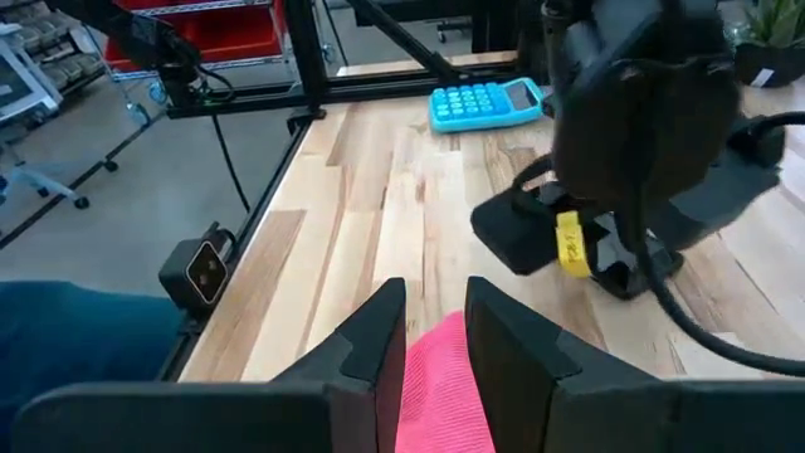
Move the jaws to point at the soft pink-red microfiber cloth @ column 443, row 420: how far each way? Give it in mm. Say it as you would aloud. right thirteen millimetres; down one hundred fourteen millimetres
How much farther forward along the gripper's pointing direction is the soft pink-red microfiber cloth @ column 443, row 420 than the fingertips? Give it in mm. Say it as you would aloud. sixty-nine millimetres
